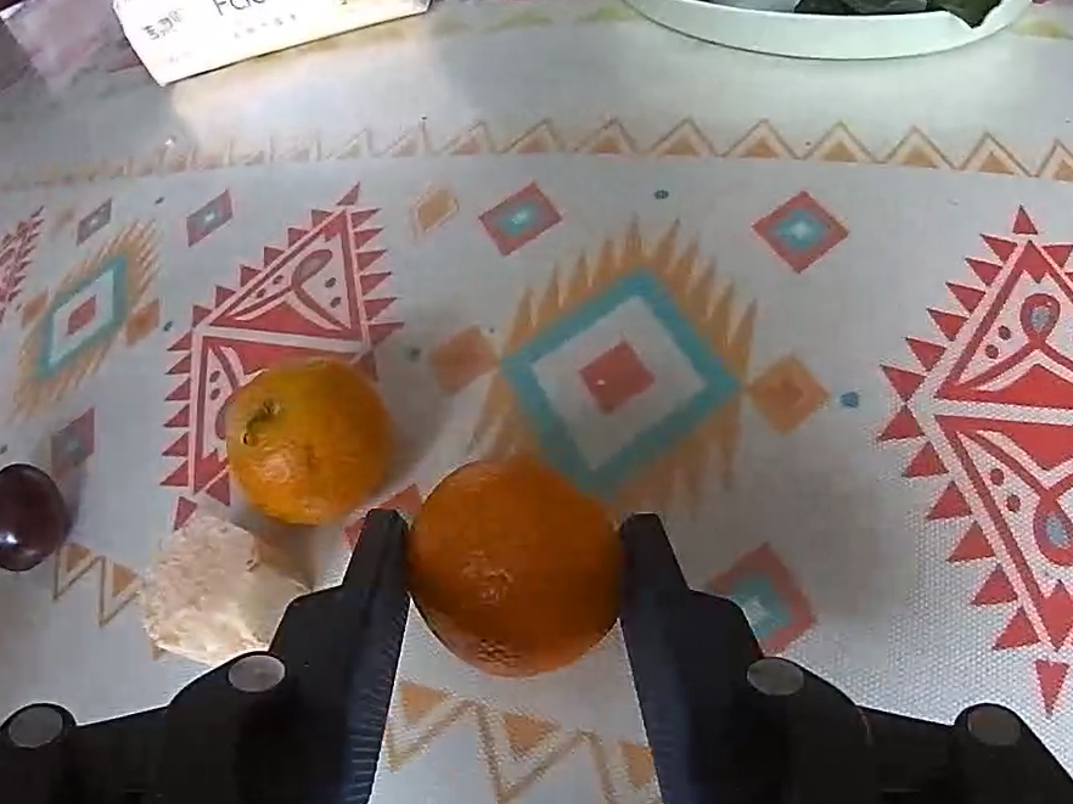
Does a tool sliding straight from the dark plum to the orange located at (518, 601) move toward the image's left edge?

no

Where should a highlight box go to cover the dark plum, right or left?

left

Suppose a sound pulse were emitted from the camera. Which would it hit sooner, the orange located at (518, 601) or the dark plum?

the orange

